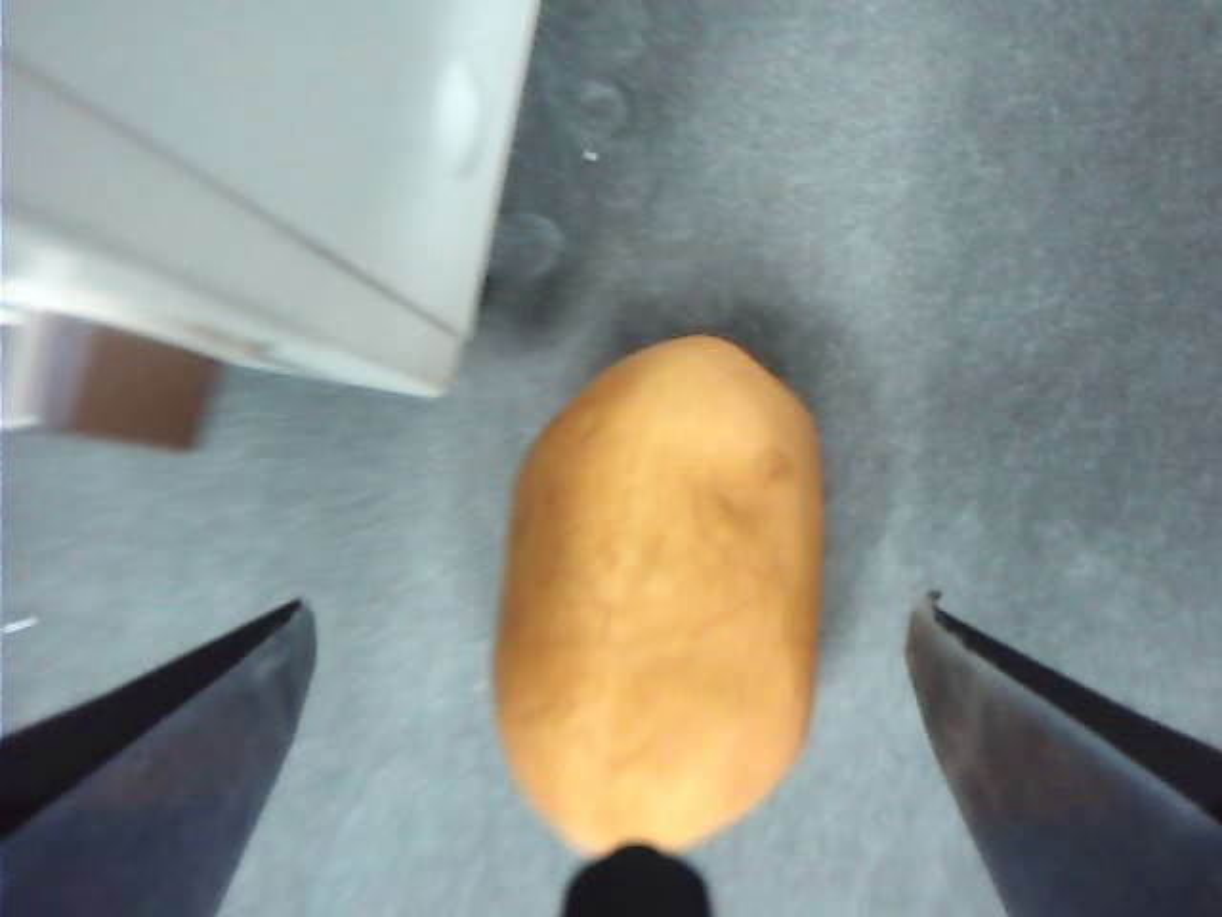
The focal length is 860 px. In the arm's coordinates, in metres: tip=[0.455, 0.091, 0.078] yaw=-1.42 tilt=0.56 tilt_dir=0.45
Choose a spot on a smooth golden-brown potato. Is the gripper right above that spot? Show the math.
Smooth golden-brown potato: pixel (659, 602)
Spot straight below the gripper: (628, 621)
Offset right in the image: about 0.005 m
Offset up in the image: about 0.003 m
Image right, in the arm's axes = (cos(yaw), sin(yaw)) = (cos(-1.42), sin(-1.42)) = (0.150, -0.989)
Image up, in the arm's axes = (-sin(yaw), cos(yaw)) = (0.989, 0.150)
Move = offset right * image right + offset up * image up = 0.005 * (0.150, -0.989) + 0.003 * (0.989, 0.150) = (0.004, -0.004) m
Goal = tip + move = (0.455, 0.091) + (0.004, -0.004) = (0.459, 0.087) m
Length of the move = sqrt(0.004^2 + (-0.004)^2) = 0.006 m
Lined up (within 0.02 m)? 0.006 < 0.02, so yes
